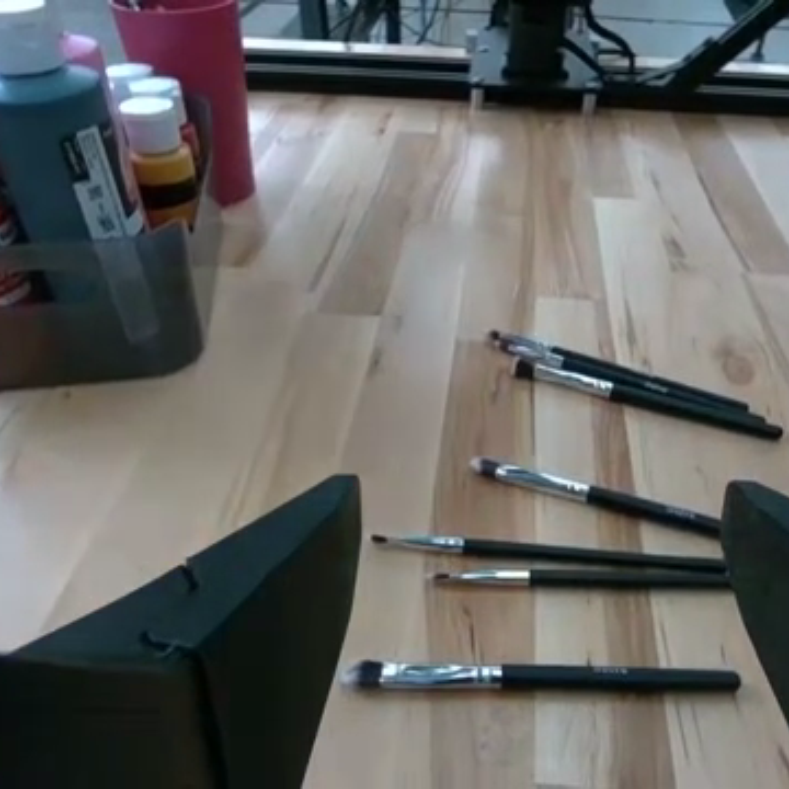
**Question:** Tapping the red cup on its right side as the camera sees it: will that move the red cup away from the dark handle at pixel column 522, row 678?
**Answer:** yes

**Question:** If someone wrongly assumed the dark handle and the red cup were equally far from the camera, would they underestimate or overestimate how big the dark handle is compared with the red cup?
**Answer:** overestimate

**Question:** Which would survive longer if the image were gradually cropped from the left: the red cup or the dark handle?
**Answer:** the dark handle

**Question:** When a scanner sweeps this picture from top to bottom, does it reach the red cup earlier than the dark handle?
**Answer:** yes

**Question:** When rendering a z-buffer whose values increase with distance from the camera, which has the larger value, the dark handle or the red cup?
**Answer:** the red cup

